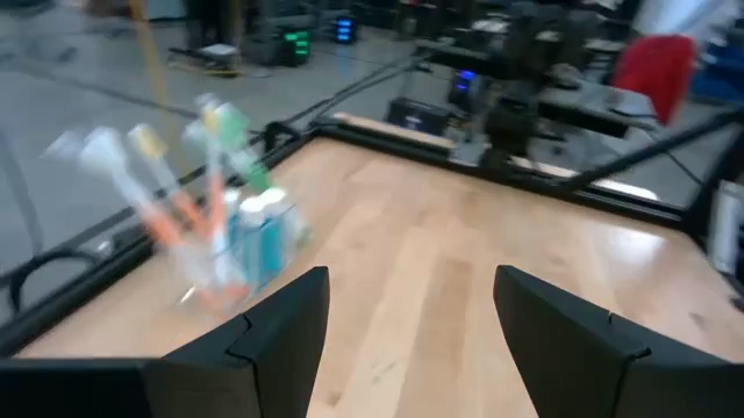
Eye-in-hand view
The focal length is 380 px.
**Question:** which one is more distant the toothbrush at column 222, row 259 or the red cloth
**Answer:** red cloth

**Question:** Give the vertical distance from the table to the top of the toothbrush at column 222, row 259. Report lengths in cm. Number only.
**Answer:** 12.5

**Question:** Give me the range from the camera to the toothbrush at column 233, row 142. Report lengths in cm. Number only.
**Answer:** 36.9

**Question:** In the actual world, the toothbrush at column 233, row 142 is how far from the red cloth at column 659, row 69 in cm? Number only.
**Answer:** 352.0

